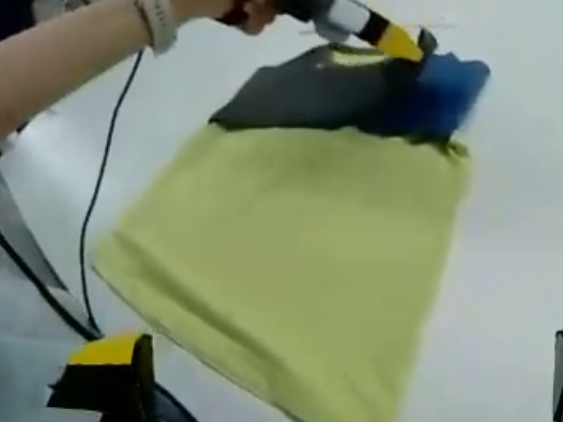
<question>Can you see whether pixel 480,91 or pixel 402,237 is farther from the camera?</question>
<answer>pixel 480,91</answer>
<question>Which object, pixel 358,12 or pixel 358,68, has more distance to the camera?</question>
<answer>pixel 358,68</answer>
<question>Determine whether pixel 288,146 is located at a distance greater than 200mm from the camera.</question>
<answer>Yes</answer>
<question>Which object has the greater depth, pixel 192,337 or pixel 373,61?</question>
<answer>pixel 373,61</answer>
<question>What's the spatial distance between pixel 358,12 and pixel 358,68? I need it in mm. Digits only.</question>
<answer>189</answer>
